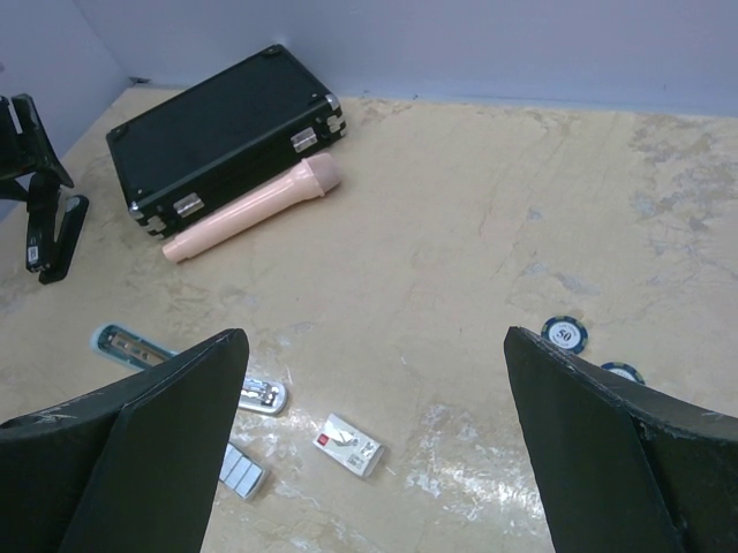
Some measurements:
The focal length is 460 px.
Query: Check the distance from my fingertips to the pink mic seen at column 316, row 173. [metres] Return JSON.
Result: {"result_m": 0.420}
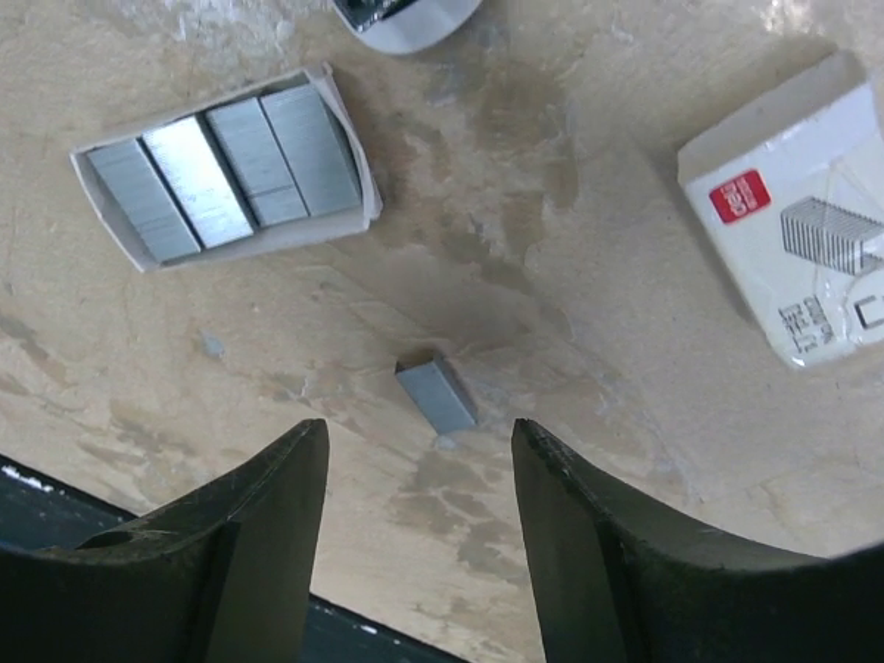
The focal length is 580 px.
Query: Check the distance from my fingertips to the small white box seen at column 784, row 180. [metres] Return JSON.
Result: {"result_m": 0.095}
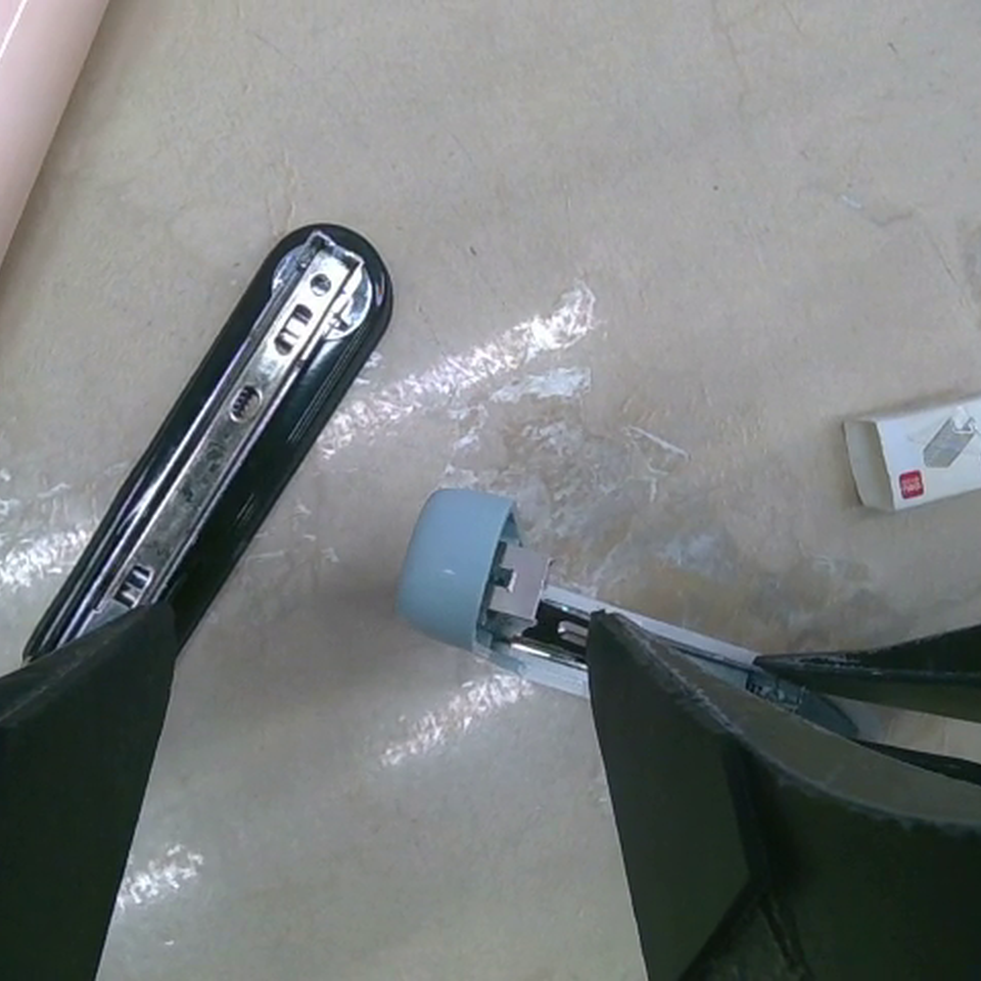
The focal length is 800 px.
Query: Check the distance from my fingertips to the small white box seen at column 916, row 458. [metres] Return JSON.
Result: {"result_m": 0.208}
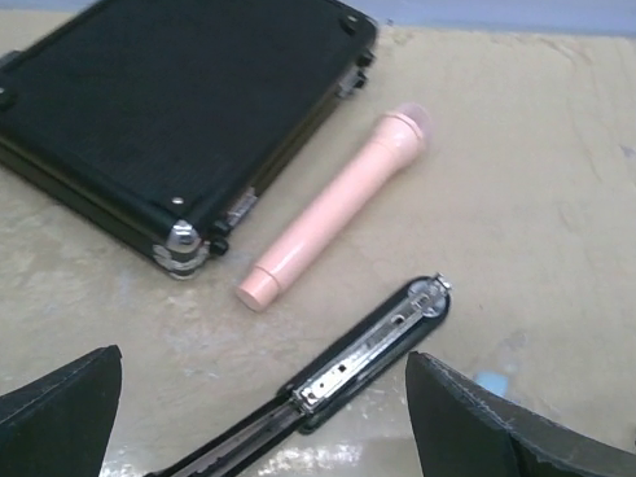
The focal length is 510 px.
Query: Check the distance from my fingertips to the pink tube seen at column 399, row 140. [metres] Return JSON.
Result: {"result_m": 0.319}
